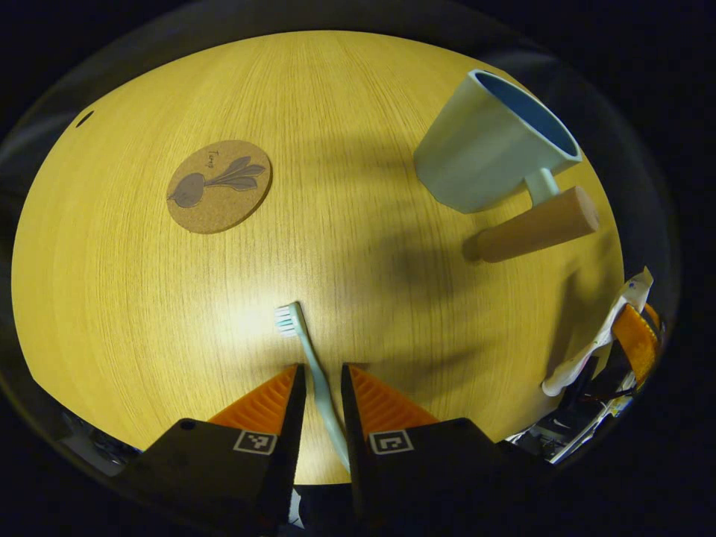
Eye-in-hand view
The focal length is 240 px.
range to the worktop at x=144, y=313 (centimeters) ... 12
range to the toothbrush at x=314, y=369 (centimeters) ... 14
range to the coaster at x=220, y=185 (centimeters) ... 14
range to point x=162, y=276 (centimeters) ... 13
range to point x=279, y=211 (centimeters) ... 15
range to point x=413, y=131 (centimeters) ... 17
